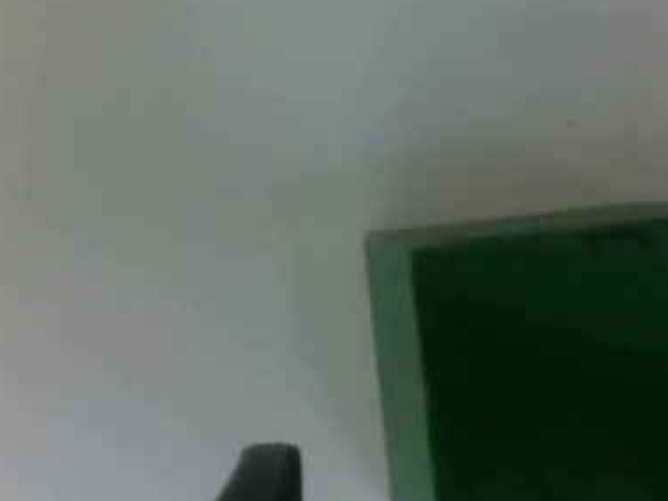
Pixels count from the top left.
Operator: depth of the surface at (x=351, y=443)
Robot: 19.1 centimetres
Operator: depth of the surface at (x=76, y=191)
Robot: 18.6 centimetres
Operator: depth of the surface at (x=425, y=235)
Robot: 16.7 centimetres
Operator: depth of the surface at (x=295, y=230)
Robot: 18.9 centimetres
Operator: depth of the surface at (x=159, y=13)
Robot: 18.6 centimetres
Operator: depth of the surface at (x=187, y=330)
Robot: 18.8 centimetres
